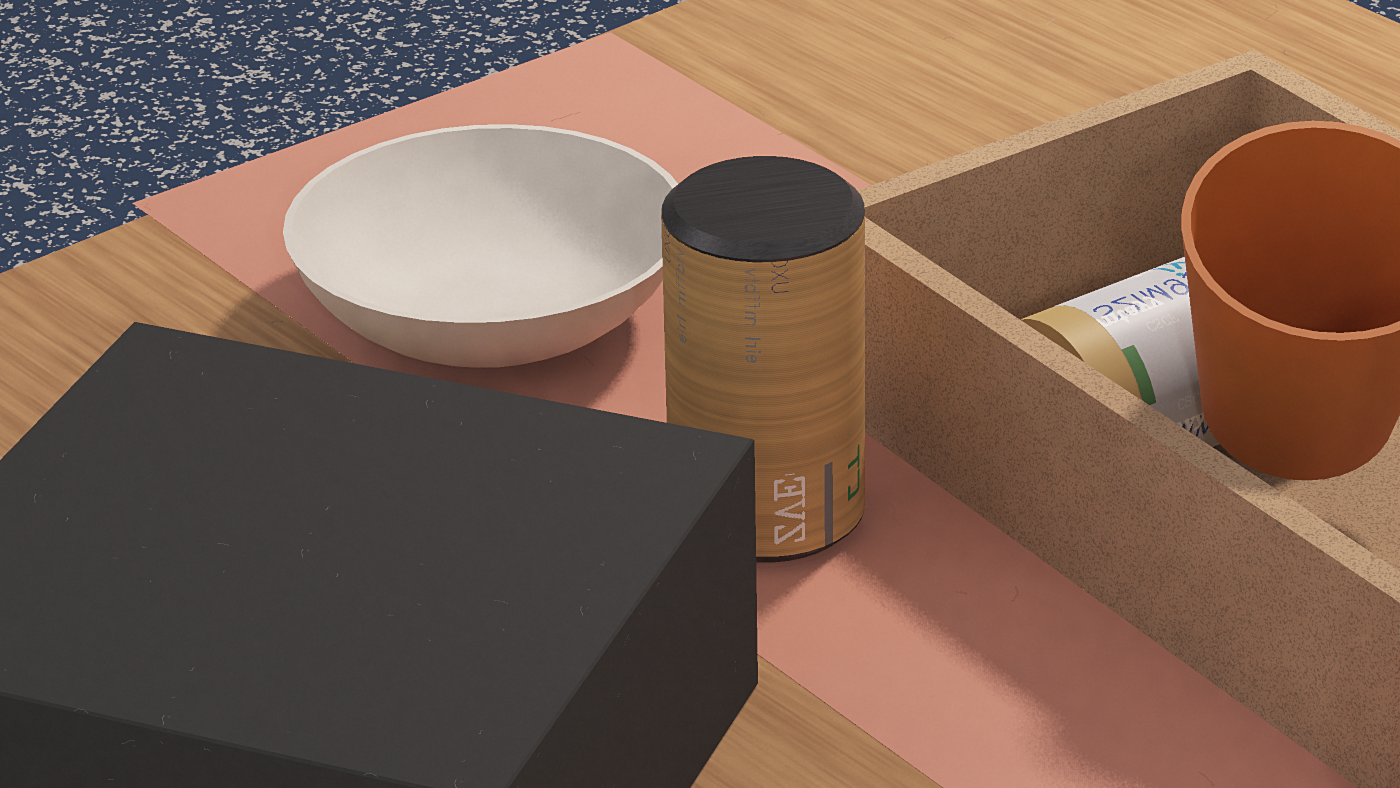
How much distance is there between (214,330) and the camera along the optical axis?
5.255 feet

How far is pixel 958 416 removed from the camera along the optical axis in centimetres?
147.9

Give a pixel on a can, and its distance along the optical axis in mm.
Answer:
[772, 336], 1414 mm

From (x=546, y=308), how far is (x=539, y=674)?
0.369 m

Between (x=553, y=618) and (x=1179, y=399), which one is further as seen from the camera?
(x=1179, y=399)

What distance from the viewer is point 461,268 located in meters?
1.628

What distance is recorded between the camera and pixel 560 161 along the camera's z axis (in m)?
1.640

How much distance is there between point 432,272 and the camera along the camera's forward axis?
162.6 centimetres

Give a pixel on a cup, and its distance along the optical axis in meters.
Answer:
(1302, 267), 1.457 meters

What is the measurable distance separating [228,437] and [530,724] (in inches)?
7.20

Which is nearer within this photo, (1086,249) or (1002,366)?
(1002,366)

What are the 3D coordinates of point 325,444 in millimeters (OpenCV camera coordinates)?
(-115, 16, 1358)

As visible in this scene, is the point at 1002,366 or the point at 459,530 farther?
the point at 1002,366

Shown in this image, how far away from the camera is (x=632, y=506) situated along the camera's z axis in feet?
4.346

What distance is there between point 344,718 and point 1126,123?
1.516 ft

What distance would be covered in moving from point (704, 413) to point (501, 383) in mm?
147

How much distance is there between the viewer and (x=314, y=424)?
1368mm

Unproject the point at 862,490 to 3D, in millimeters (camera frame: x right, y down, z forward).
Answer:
(54, 32, 1474)

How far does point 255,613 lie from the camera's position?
1.280 m
